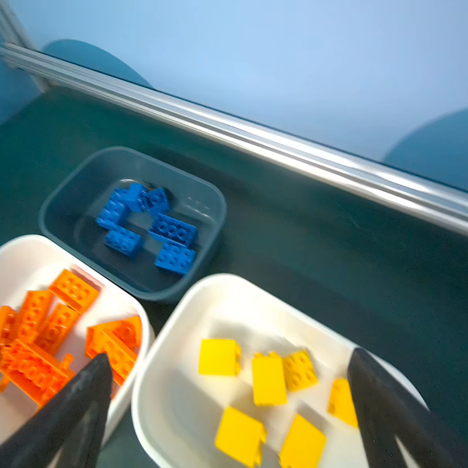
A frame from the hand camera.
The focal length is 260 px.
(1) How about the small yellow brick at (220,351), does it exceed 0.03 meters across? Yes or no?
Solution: Yes
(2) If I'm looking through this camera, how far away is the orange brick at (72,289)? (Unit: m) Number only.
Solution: 0.359
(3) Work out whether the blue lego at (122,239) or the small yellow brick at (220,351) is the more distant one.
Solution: blue lego
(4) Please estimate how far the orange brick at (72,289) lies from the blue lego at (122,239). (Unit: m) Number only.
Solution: 0.090
